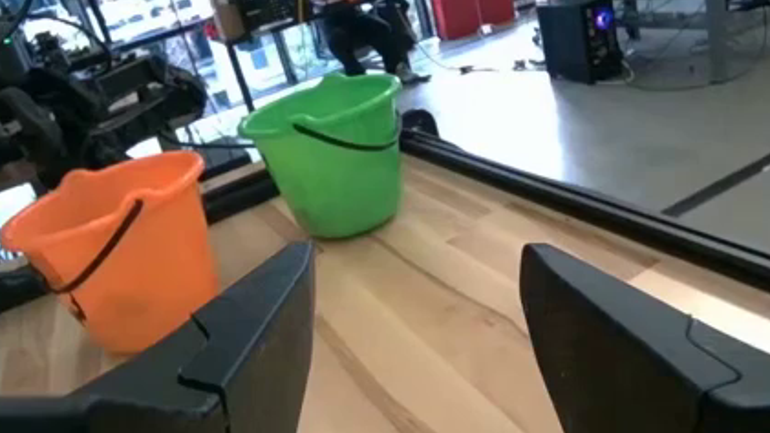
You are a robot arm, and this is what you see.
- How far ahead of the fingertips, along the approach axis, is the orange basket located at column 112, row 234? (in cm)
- 29.2 centimetres.
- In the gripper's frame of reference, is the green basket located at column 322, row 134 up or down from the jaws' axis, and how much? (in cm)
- Down by 9.3 centimetres.
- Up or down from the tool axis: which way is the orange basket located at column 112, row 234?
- Down.
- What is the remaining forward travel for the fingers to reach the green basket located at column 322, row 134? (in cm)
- 40.7 centimetres.
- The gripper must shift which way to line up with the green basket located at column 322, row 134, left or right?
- Left.
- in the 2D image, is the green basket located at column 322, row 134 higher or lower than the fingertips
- Higher.
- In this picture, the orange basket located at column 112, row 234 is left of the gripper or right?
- Left.
